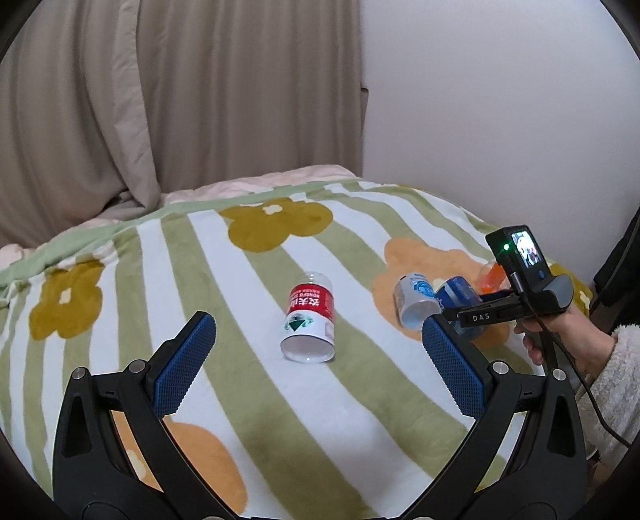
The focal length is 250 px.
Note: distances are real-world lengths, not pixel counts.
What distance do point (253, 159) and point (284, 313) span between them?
0.793 m

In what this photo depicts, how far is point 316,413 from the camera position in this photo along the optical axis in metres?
0.231

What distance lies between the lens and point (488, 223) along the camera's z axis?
712 millimetres

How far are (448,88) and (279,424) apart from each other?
100.8cm

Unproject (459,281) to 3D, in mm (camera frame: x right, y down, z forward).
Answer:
(216, 52, 330)

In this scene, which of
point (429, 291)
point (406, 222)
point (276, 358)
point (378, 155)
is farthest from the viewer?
point (378, 155)

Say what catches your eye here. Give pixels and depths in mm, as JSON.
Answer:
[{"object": "white wall", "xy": [500, 100], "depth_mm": 515}]

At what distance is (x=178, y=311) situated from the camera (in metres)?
0.347

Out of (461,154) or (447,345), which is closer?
(447,345)

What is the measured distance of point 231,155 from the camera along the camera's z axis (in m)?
0.897

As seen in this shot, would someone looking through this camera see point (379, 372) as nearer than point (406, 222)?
Yes

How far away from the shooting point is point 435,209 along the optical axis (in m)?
0.595

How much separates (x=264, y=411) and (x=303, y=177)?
848 millimetres

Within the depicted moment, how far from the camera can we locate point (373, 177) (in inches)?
44.24

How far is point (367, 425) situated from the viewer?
21.7 cm

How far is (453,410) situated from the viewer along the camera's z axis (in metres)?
0.217

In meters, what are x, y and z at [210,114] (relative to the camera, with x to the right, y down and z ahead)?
(-0.410, -0.505, 0.772)

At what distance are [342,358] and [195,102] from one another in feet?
3.033
